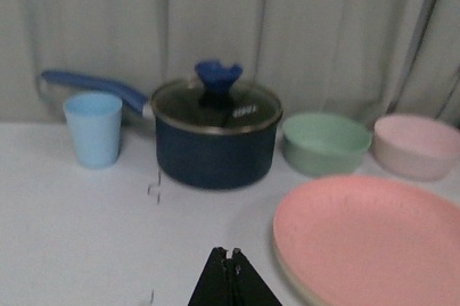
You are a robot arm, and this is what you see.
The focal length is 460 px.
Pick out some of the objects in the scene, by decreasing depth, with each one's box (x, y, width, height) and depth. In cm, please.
- green bowl: [282, 113, 90, 64], 67.4 cm
- light blue cup: [64, 92, 58, 76], 56.9 cm

